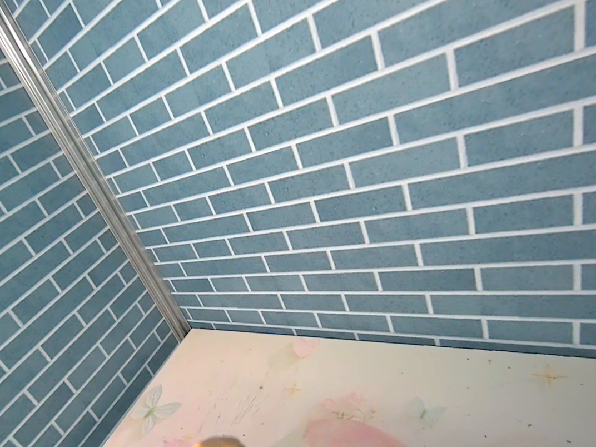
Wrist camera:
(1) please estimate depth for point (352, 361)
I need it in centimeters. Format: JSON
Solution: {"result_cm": 62.8}
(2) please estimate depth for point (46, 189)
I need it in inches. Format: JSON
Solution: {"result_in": 25.3}
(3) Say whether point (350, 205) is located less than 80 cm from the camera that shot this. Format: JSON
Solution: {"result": true}
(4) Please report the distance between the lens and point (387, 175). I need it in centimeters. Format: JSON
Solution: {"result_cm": 51.8}
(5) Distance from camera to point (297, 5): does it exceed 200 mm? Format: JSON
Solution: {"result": true}
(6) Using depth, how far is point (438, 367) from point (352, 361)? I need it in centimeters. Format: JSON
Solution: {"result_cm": 12.4}
